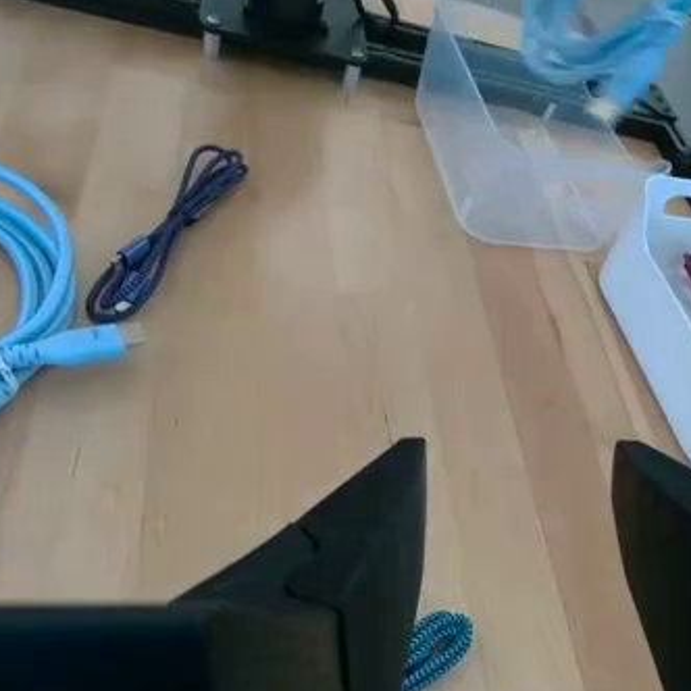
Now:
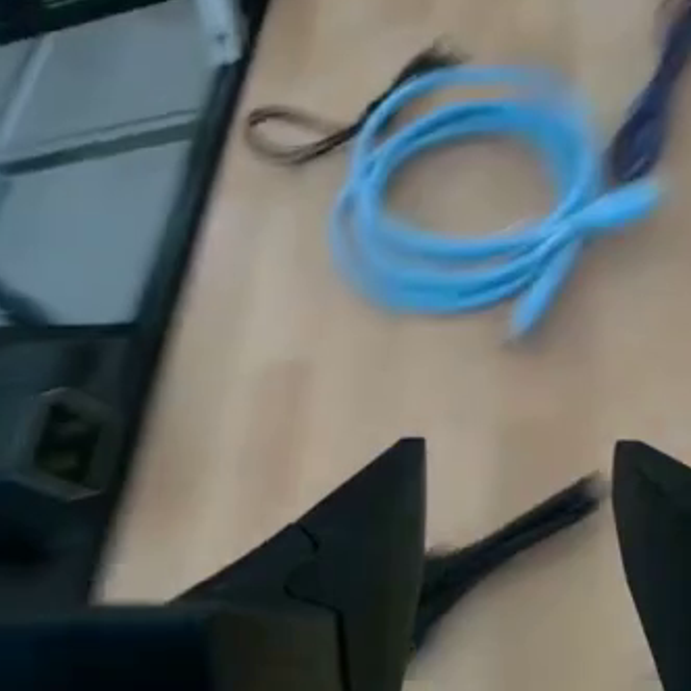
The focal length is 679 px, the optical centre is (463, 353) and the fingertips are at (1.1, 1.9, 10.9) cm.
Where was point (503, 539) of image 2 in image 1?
out of view
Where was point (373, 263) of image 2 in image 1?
out of view
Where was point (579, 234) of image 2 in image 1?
[29, 367]
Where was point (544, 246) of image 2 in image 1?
out of view
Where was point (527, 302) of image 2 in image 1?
out of view
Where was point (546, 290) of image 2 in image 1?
out of view
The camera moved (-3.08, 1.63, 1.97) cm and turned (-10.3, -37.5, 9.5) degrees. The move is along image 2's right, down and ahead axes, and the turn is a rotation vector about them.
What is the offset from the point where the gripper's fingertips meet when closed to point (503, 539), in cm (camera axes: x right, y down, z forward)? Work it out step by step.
In image 1: out of view, so can't triangulate
Depth ≈ 26.3 cm
Right of the camera = (x - centre x) * depth / focal length = (503 - 463) * 26.3 / 679 = 1.5 cm
Down from the camera = (y - centre y) * depth / focal length = (539 - 353) * 26.3 / 679 = 7.2 cm
Offset = (right, down, depth) - fingertips = (1.5, 7.2, 26.3) - (1.1, 1.9, 10.9) = (0.4, 5.3, 15.4) cm
Between the fingers? no
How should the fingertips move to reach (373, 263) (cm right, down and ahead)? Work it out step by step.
In image 1: out of view, so can't triangulate
Depth ≈ 35.4 cm
Right of the camera = (x - centre x) * depth / focal length = (373 - 463) * 35.4 / 679 = -4.7 cm
Down from the camera = (y - centre y) * depth / focal length = (263 - 353) * 35.4 / 679 = -4.7 cm
Offset = (right, down, depth) - fingertips = (-4.7, -4.7, 35.4) - (1.1, 1.9, 10.9) = (-5.8, -6.6, 24.5) cm
Between the fingers? no
